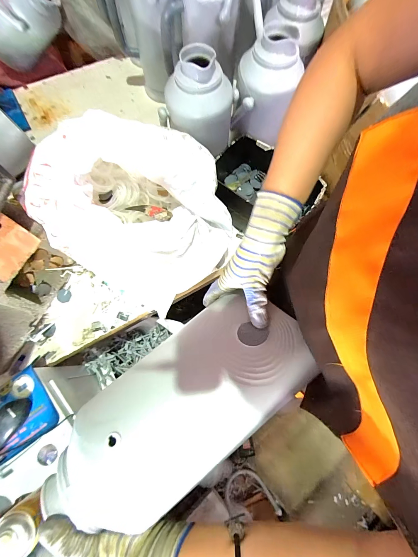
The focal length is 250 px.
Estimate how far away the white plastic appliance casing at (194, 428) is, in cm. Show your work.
Edge pixels: (44, 518), (278, 308)
Physical span: about 38.1 cm
Span in the image = sqrt((278 - 44)^2 + (518 - 308)^2) = 314 px
Distance from the camera = focal length * physical span / span in the image = 250 * 38.1 / 314 = 30.3 cm
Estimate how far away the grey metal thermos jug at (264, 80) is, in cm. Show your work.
Edge pixels: (278, 27), (235, 135)
Physical span: about 28.8 cm
Span in the image = sqrt((278 - 235)^2 + (135 - 27)^2) = 116 px
Distance from the camera = focal length * physical span / span in the image = 250 * 28.8 / 116 = 62.1 cm
